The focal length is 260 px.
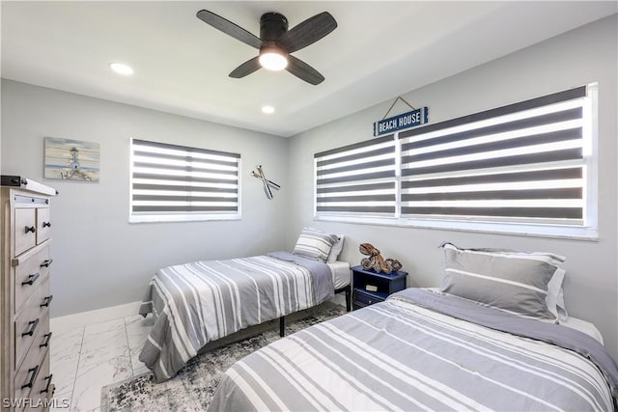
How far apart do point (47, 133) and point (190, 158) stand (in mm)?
1440

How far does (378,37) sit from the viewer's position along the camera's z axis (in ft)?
6.34

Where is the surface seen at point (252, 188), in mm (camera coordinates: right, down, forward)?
(-931, -287, 4215)

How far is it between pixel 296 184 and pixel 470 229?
9.04 feet

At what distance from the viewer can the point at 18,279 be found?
100cm

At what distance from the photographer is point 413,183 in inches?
110

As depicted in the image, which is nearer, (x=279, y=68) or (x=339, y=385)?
(x=339, y=385)

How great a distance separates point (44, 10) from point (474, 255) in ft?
11.2

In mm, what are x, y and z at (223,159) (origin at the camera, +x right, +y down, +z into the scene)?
(-1323, -718, 3959)

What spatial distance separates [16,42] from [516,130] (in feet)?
13.2

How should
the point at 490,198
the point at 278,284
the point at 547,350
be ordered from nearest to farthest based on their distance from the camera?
the point at 547,350
the point at 490,198
the point at 278,284

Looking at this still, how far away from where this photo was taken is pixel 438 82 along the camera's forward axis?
99.7 inches

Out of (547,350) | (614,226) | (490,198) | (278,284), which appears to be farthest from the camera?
(278,284)

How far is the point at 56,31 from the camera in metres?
1.88

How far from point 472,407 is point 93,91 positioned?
13.3 feet

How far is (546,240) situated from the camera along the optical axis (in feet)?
6.26

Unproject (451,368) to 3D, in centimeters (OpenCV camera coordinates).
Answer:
(63, 72, 113)

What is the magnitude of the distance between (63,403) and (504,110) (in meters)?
3.97

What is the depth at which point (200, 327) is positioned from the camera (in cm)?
215

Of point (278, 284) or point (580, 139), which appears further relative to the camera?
point (278, 284)

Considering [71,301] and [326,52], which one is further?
[71,301]

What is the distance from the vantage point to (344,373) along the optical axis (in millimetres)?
1109

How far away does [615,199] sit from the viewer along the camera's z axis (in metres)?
1.65
